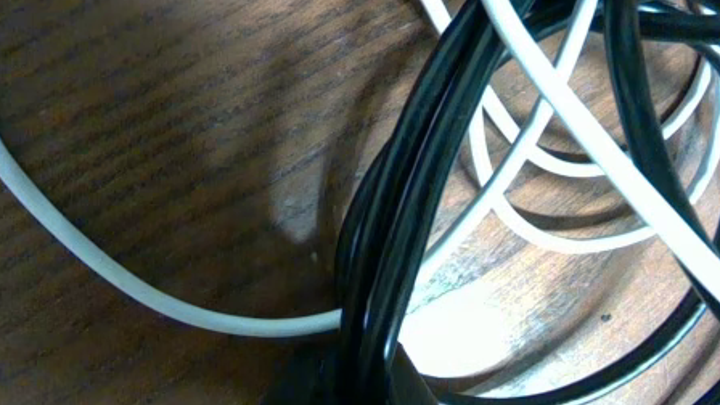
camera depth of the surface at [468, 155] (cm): 10
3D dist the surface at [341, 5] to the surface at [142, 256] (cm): 6
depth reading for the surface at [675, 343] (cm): 12
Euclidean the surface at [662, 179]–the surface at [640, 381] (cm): 8
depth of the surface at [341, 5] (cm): 9
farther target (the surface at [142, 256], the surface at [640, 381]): surface at [640, 381]
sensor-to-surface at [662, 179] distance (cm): 7
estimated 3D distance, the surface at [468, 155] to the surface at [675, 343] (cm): 7
